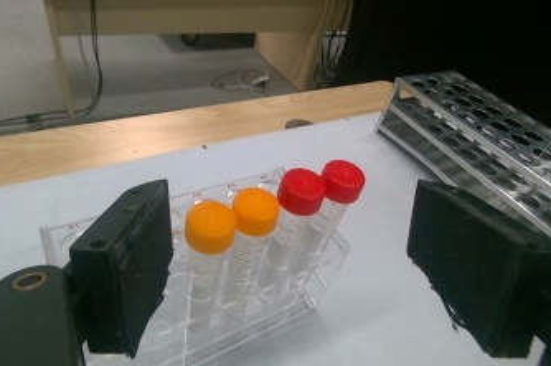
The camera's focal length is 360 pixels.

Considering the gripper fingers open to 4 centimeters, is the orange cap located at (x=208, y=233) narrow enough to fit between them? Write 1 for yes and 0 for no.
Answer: 1
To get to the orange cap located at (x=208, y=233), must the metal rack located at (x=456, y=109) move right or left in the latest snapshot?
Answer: left
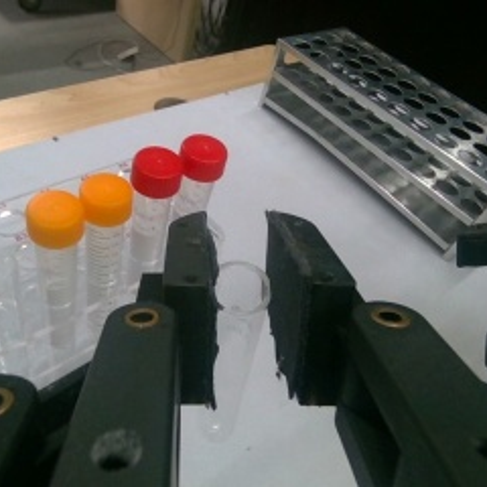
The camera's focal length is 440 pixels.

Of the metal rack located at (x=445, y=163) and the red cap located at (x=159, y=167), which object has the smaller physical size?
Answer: the red cap
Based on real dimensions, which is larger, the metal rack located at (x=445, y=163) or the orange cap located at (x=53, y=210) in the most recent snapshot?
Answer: the metal rack
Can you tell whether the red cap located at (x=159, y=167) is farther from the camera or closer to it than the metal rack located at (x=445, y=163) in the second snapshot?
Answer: closer
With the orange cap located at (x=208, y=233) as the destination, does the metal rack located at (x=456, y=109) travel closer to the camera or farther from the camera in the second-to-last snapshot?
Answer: closer
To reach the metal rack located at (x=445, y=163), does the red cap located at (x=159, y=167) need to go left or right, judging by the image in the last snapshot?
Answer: right
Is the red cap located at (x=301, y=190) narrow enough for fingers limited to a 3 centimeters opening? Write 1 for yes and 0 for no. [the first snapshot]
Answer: 1
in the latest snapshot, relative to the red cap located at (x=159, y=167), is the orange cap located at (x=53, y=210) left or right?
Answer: left
